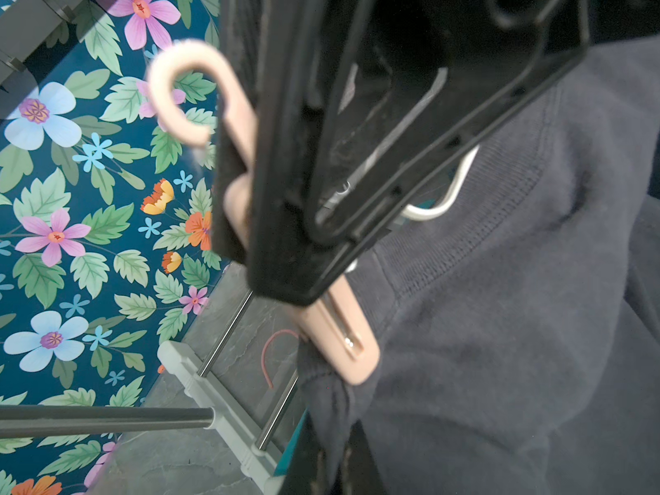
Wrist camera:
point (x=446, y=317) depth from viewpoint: 10.0 centimeters
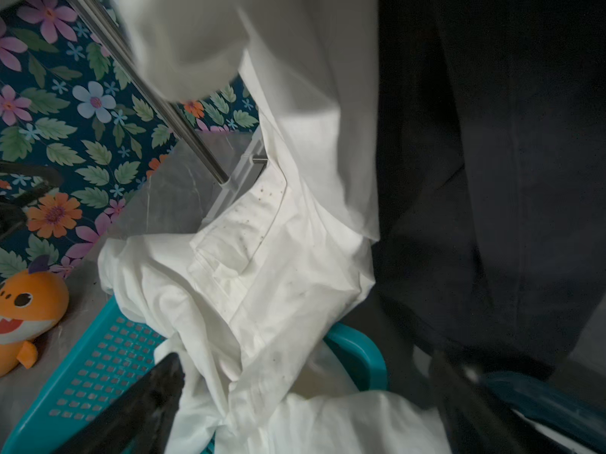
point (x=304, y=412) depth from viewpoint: 16.6 centimeters
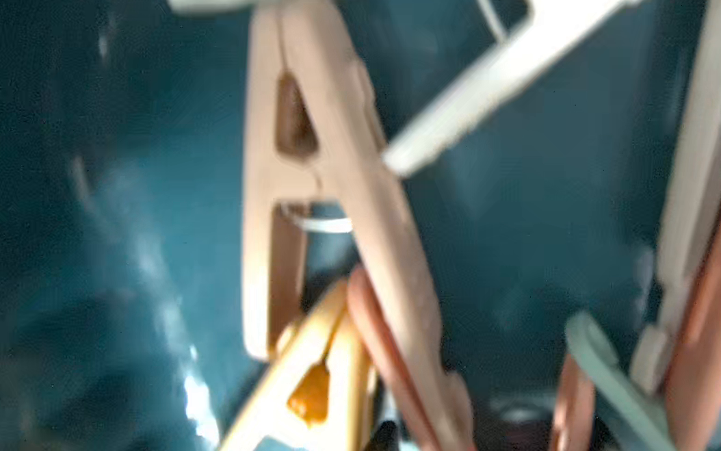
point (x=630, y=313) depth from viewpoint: 7.7 centimeters
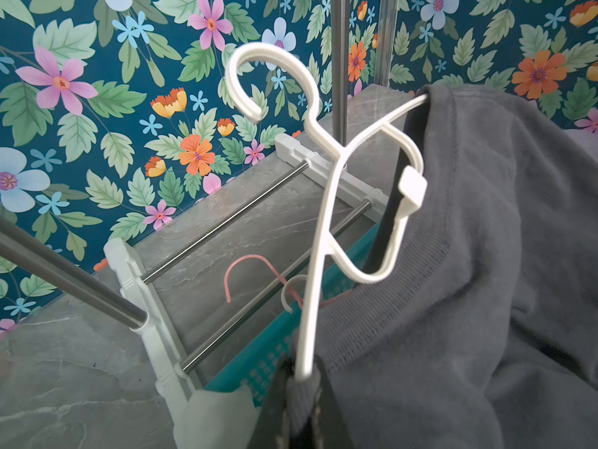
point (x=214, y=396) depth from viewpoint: 21.1 centimeters
